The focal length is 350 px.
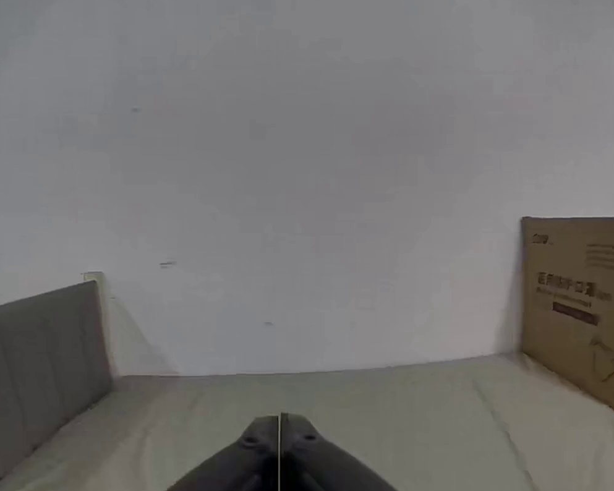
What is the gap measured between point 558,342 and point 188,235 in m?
1.277

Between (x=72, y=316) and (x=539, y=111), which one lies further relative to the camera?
(x=539, y=111)

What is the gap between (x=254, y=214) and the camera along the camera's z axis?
1.121 metres

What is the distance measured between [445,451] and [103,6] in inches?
72.75

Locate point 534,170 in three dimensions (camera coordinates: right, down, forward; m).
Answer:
(0.858, -0.293, 1.143)

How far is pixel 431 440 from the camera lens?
0.668 metres

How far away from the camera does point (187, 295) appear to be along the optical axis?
1.120 metres

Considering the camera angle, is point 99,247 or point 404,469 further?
point 99,247

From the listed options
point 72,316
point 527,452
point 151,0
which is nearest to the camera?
point 527,452

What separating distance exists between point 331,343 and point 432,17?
1267 mm

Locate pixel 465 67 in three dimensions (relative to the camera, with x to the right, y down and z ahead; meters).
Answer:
(0.596, -0.667, 1.130)

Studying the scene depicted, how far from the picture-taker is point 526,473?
49.7 centimetres

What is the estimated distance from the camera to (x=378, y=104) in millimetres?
1126

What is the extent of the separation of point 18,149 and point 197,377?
1.164 m

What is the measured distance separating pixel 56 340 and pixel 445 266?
1237 mm

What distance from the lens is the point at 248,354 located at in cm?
113.4

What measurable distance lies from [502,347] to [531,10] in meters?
1.419

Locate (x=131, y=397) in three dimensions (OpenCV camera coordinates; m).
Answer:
(-0.539, 0.467, 0.925)

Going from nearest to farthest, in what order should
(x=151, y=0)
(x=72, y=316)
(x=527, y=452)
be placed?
(x=527, y=452) → (x=72, y=316) → (x=151, y=0)

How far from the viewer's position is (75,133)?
1.079 m

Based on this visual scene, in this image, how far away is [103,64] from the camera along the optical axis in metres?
1.074

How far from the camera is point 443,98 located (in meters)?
1.134
